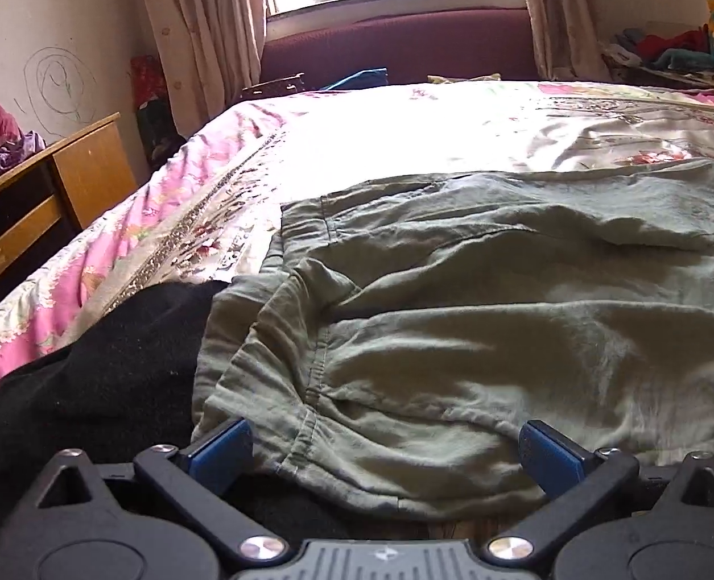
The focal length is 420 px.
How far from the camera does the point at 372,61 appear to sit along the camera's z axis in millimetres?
1870

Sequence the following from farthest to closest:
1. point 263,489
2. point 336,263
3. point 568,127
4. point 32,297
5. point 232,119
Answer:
1. point 232,119
2. point 568,127
3. point 32,297
4. point 336,263
5. point 263,489

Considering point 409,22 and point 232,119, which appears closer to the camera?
point 232,119

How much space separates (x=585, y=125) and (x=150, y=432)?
0.708 metres

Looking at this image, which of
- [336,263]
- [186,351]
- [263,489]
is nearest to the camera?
[263,489]

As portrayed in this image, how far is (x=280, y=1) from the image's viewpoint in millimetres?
2024

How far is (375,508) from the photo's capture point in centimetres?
14.7

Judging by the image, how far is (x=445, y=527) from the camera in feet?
0.484

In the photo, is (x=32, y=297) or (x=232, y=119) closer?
(x=32, y=297)

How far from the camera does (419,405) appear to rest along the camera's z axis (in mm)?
190

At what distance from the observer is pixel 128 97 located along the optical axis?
6.219ft

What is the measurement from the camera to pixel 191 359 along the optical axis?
0.216 metres

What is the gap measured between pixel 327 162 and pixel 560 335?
43.6 centimetres

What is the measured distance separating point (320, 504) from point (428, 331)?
10.4cm

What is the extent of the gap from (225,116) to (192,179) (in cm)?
54.7

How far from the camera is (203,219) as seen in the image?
1.549ft

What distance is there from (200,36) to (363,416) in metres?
2.236

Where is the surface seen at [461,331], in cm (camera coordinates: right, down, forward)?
(5.2, 2.1, 20.9)

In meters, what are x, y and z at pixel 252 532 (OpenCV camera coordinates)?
(-0.019, 0.041, 0.063)

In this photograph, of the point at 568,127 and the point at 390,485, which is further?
the point at 568,127

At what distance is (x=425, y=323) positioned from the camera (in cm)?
21.6

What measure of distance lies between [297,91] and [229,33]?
55.6 cm

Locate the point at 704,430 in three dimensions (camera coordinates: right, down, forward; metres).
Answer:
(0.163, 0.063, 0.142)
